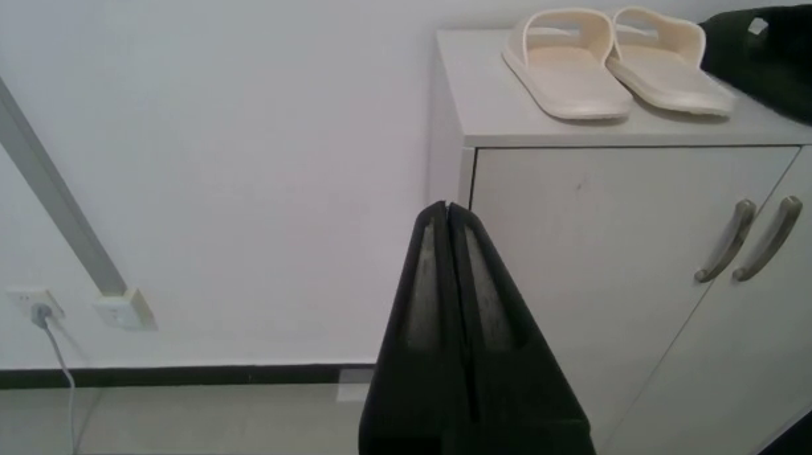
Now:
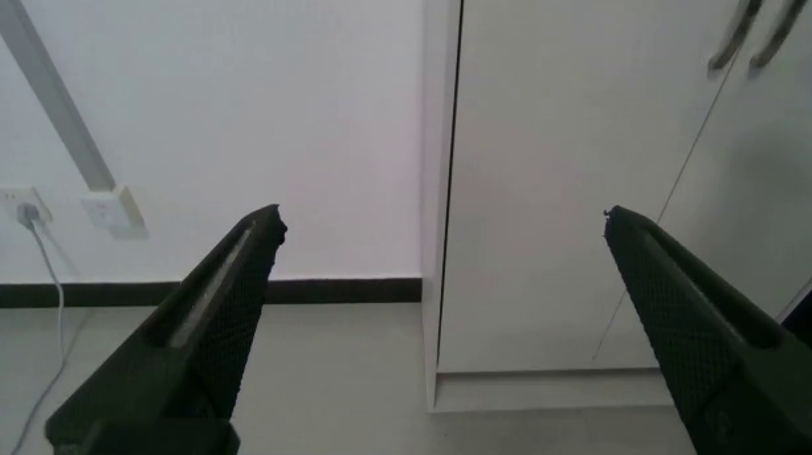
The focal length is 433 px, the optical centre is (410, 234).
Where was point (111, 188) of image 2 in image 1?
[123, 292]
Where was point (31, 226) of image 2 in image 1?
[44, 325]
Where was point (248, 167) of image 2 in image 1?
[256, 274]
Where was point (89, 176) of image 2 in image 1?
[102, 283]
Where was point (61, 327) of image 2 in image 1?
[72, 410]
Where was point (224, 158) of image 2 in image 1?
[233, 267]
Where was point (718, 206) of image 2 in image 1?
[703, 369]
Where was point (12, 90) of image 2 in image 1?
[28, 214]
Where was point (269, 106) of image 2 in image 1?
[277, 226]
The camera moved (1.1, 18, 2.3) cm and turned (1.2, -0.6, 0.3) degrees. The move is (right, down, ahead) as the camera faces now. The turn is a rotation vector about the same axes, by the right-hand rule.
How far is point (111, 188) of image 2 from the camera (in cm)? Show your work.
In image 1: (123, 292)
Lens distortion: small
With the camera's turn undone = (123, 292) rotated by (-1.2, 0.6, -0.3) degrees = (129, 302)
Disparity in y = 302 - 188 = 114 px
Pixels from centre = 302 - 234 = 68 px
Depth = (focal length * move down - pixels from centre * move ahead) / disparity = (433 * 18 - 68 * 2.3) / 114 = (7794 - 156.4) / 114 = 7637.6 / 114 = 67.0 cm
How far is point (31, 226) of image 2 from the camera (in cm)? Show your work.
In image 1: (44, 325)
Lens distortion: small
With the camera's turn undone = (44, 325) rotated by (-1.2, 0.6, -0.3) degrees = (51, 336)
Disparity in y = 336 - 226 = 110 px
Pixels from centre = 336 - 234 = 102 px
Depth = (focal length * move down - pixels from centre * move ahead) / disparity = (433 * 18 - 102 * 2.3) / 110 = (7794 - 234.6) / 110 = 7559.4 / 110 = 68.7 cm
